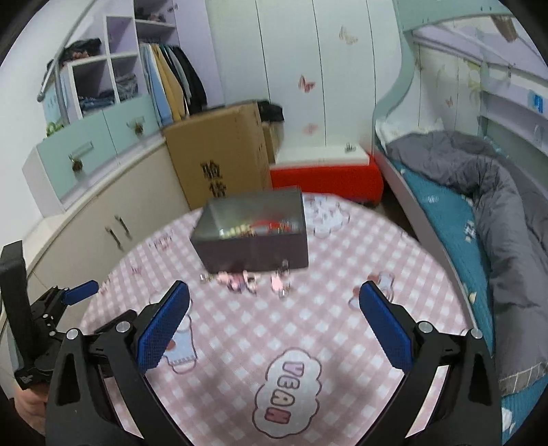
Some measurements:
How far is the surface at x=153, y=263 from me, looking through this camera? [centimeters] 32cm
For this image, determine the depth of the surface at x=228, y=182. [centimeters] 104cm
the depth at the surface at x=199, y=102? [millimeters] 1224mm
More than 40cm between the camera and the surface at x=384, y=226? no
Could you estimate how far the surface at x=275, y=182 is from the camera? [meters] 1.39m
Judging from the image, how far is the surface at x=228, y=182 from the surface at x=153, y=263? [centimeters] 77cm
